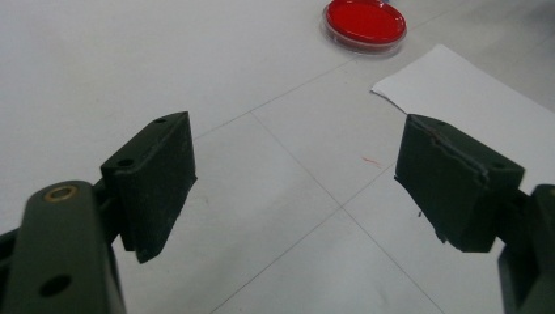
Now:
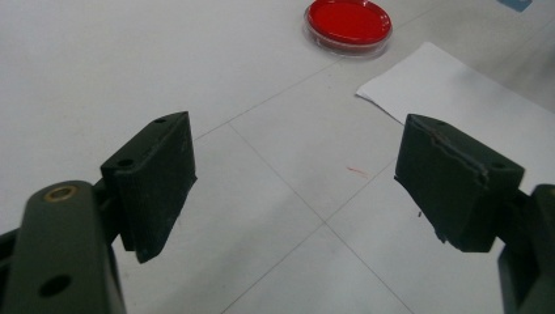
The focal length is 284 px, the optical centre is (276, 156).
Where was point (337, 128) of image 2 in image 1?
[353, 122]
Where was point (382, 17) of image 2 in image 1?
[398, 19]
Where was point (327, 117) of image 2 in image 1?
[344, 110]
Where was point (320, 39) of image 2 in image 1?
[337, 37]
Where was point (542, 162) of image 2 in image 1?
[547, 161]
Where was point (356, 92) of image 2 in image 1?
[371, 88]
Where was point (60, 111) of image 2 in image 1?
[93, 95]
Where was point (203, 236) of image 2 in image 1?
[229, 214]
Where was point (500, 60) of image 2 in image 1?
[509, 64]
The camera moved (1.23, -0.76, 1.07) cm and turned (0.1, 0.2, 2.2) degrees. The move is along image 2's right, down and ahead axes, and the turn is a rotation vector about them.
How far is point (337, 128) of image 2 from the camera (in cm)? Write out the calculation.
Match in image 1: (353, 122)
Lens distortion: small
Without the rotation = (353, 122) rotated by (-0.1, -0.2, -2.2) degrees = (351, 120)
Parallax in x = 351 - 337 = 14 px
Pixels from centre = 351 - 276 = 75 px
Depth = (focal length · move right - pixels from centre · move ahead) / parallax = (284 · 1.23 - 75 · 1.07) / 14 = (349.32 - 80.25) / 14 = 269.07 / 14 = 19.2 cm
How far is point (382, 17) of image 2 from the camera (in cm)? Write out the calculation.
Match in image 1: (398, 19)
Lens distortion: small
Without the rotation = (398, 19) rotated by (-0.1, -0.2, -2.2) degrees = (391, 15)
Parallax in x = 391 - 382 = 9 px, too small to triangulate
Depth ≈ 25.8 cm
